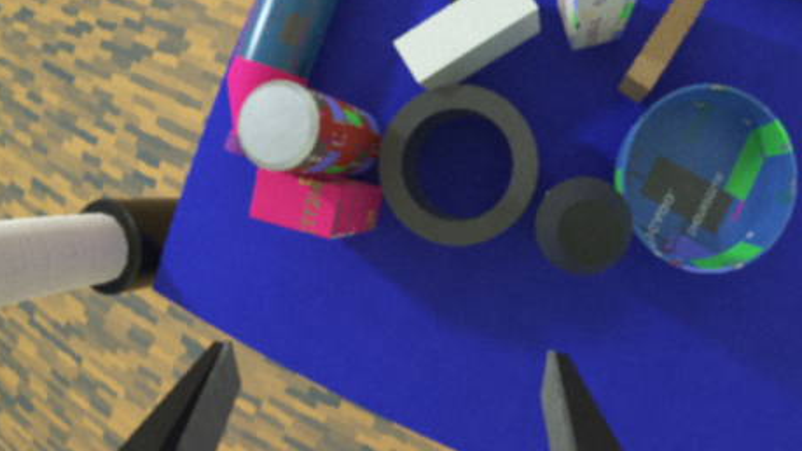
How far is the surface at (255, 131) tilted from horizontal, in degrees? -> 0
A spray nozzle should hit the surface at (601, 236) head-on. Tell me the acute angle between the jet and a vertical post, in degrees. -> 0
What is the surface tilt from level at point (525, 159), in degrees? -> 0
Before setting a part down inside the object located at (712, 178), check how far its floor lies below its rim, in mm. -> 50
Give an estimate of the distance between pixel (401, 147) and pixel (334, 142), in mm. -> 60
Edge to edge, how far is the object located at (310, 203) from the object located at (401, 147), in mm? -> 11
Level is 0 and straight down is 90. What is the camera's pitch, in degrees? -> 75
